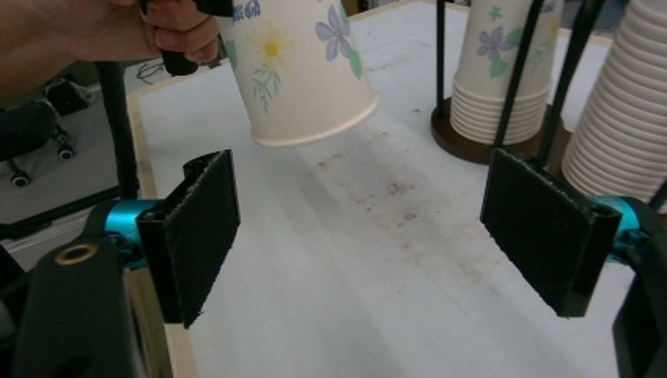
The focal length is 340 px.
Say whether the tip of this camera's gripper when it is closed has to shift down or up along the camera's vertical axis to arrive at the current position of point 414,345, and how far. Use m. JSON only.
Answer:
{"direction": "down", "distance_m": 0.076}

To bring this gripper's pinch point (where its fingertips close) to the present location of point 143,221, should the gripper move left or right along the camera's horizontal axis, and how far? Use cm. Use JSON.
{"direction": "left", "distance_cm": 4.7}

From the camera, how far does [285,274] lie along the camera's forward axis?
8.85 inches

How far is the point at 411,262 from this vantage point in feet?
0.714

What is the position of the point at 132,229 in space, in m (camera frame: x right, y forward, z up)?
(-0.045, 0.077, -0.009)

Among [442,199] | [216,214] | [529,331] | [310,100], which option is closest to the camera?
[216,214]

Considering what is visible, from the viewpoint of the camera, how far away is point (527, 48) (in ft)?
0.695

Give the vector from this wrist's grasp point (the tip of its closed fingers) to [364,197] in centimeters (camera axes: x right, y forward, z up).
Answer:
(1.5, 15.5, -0.1)

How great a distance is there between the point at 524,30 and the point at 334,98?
0.140m

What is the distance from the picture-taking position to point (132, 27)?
0.225m

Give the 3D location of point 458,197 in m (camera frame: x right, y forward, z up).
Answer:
(0.093, 0.252, -0.007)

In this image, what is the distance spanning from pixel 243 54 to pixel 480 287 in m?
0.177

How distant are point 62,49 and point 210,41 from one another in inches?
3.83

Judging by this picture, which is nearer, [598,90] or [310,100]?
[310,100]

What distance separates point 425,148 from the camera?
301mm

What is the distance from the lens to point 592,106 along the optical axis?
0.201 metres

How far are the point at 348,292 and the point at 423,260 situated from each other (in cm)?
5.2

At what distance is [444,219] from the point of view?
9.38 inches

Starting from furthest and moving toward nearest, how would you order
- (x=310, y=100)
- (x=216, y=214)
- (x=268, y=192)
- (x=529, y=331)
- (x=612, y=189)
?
(x=268, y=192)
(x=612, y=189)
(x=529, y=331)
(x=310, y=100)
(x=216, y=214)

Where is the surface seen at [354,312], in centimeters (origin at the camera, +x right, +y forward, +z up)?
(1.3, 19.8, -7.2)

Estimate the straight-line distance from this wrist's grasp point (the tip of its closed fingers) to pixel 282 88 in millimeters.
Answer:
69

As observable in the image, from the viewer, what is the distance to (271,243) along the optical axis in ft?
0.811

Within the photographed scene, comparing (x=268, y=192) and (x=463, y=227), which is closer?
(x=463, y=227)

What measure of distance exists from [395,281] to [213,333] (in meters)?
0.114

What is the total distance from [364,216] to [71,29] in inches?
8.98

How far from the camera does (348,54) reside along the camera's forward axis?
0.504 feet
